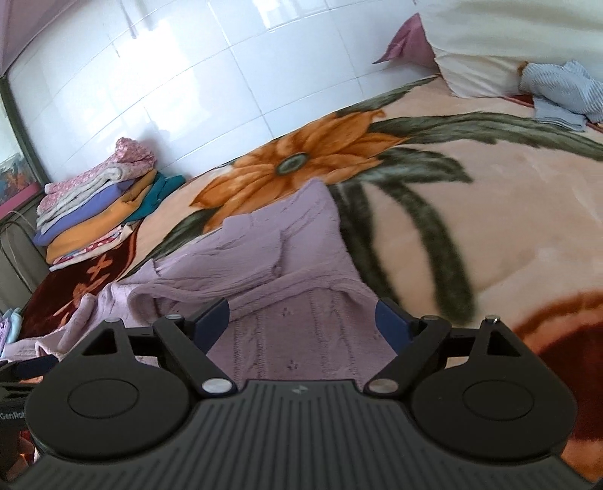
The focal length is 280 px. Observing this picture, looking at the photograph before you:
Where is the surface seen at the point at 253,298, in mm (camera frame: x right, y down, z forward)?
(-42, 54, 244)

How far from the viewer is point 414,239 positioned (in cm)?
23.9

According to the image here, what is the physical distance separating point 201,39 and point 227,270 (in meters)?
0.779

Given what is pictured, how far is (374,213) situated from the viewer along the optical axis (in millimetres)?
292

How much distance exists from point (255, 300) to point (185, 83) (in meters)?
0.799

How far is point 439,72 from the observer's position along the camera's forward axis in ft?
2.274

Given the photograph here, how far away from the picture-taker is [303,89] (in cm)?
80.9

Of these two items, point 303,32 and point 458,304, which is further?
point 303,32

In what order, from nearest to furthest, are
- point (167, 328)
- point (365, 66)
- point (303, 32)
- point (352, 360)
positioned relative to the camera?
point (167, 328), point (352, 360), point (303, 32), point (365, 66)

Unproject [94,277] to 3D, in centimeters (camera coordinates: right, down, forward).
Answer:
(-53.5, 10.6, 58.5)

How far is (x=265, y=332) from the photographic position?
0.737 ft

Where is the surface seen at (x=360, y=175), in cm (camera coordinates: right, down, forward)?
(8.2, -8.6, 38.4)

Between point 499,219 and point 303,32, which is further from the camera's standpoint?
point 303,32

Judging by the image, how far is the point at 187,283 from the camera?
0.286m

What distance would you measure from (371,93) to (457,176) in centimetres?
69.3

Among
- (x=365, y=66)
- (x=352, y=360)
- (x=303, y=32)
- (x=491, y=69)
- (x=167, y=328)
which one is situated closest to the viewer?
(x=167, y=328)

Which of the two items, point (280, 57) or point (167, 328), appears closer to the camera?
point (167, 328)

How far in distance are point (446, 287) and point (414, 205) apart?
0.102 metres

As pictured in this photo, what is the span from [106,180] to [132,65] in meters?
0.400

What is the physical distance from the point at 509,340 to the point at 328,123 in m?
0.677

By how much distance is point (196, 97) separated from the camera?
0.771 meters

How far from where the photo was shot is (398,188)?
1.025 feet

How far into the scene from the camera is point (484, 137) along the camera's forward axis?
32.8 centimetres
